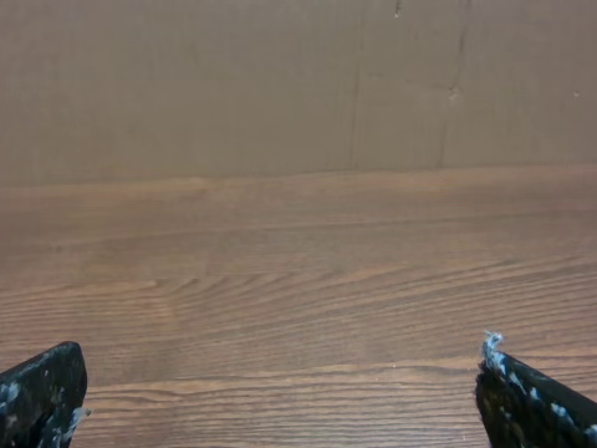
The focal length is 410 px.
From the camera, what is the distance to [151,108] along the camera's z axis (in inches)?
22.21

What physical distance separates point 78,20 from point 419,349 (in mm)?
547

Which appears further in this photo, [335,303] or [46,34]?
[46,34]

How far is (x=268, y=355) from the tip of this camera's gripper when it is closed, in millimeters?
231

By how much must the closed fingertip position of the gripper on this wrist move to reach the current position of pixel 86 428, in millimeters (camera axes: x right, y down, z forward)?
(-136, 101, 164)

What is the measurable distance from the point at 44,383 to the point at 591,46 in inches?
29.73

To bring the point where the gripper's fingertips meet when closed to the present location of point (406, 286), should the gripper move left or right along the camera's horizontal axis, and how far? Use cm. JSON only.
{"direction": "right", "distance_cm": 10.6}

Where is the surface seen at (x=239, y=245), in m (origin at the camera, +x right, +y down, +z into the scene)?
(-0.066, 0.024, 0.449)

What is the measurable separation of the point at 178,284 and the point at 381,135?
0.39m

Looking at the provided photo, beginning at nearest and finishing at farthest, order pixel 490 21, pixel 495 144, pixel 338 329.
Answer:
pixel 338 329
pixel 490 21
pixel 495 144

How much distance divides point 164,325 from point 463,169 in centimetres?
50.7

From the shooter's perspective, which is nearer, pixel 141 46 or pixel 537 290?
pixel 537 290

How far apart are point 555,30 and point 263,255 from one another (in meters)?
0.52

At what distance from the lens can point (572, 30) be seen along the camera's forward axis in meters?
0.58

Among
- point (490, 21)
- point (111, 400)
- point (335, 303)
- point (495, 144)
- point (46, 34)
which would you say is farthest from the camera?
point (495, 144)

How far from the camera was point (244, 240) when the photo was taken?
1.507 ft

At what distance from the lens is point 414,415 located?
27.2cm

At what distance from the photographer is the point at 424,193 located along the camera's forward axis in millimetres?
568

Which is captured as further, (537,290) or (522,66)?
(522,66)

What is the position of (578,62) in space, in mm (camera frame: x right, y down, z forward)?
(413, -237, 601)

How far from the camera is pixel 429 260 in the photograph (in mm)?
427

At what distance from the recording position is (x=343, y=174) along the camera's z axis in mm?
619

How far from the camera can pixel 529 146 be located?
0.66 meters

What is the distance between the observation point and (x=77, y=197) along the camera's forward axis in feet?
1.82

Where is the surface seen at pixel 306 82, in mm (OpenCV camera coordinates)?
(11, -199, 571)

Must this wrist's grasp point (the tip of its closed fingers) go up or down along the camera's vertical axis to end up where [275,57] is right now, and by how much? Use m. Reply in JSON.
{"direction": "up", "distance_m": 0.260}

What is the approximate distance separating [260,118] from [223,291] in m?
0.30
